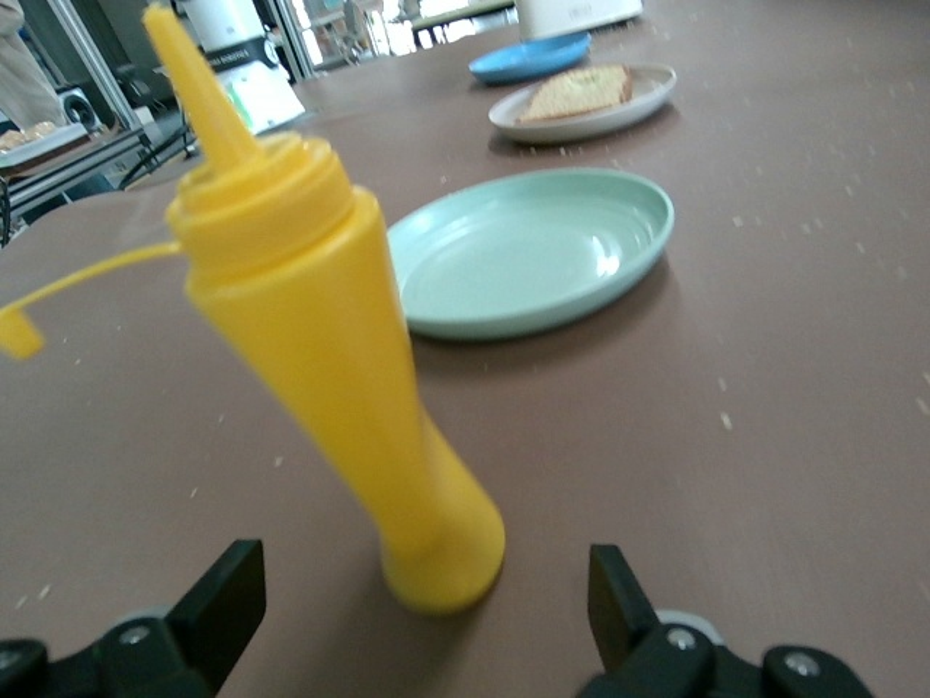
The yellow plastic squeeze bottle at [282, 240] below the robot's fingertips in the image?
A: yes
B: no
B
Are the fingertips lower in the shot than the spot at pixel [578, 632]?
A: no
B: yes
A
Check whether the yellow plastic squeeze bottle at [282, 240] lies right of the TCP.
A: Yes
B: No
B
